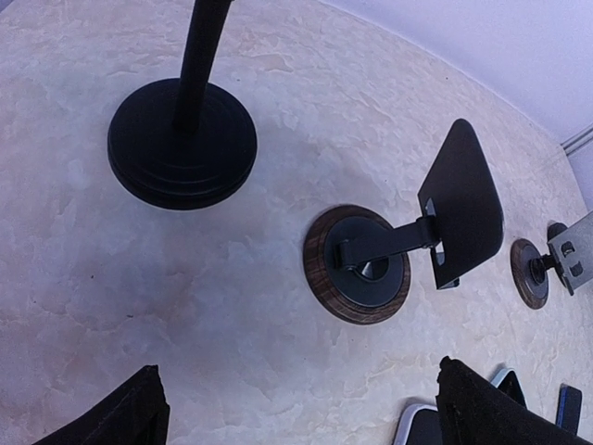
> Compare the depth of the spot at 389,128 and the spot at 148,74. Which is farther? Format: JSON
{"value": "spot at 389,128"}
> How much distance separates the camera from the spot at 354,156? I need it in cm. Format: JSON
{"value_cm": 29.2}
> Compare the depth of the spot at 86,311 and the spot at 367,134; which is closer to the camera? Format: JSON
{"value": "spot at 86,311"}
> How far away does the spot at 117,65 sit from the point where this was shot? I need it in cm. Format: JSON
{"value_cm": 23.3}
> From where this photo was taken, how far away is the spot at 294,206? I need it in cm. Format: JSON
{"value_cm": 24.5}
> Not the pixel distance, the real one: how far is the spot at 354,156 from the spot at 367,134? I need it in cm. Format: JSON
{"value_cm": 3.7}
